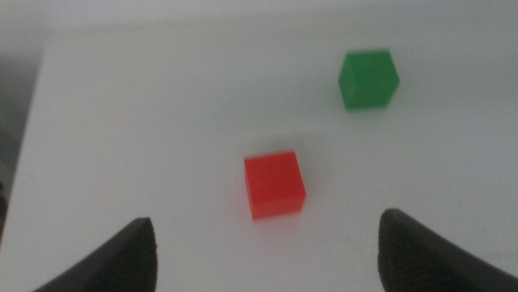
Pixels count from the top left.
the red cube at pixel x=275, y=186 sideways distance from gripper: 0.011 meters right
forward gap from the fingertips along the gripper's pointing direction to the green cube at pixel x=368, y=79: 0.304 meters
the green cube at pixel x=368, y=79 left/right of gripper: right
forward gripper travel left to the red cube at pixel x=275, y=186: 0.195 meters
